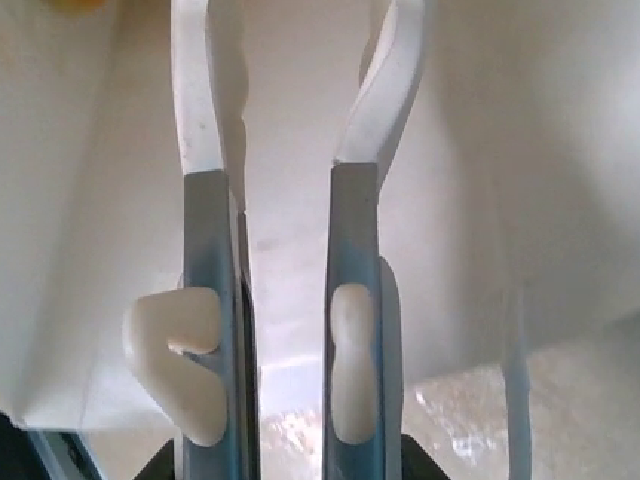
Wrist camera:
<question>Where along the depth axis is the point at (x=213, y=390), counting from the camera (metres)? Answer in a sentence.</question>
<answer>The distance from the camera to the point at (x=213, y=390) is 0.078 m.</answer>
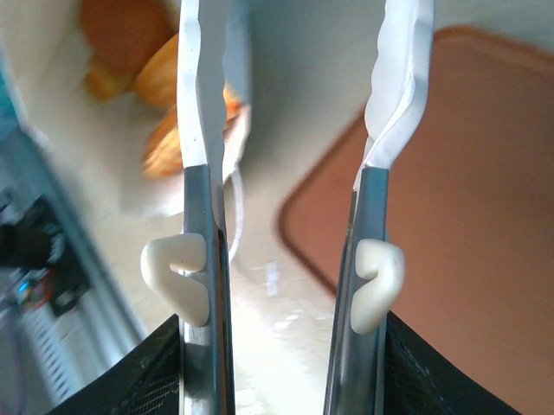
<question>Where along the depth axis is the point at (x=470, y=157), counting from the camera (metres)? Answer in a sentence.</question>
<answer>The distance from the camera to the point at (x=470, y=157) is 0.284 m.</answer>
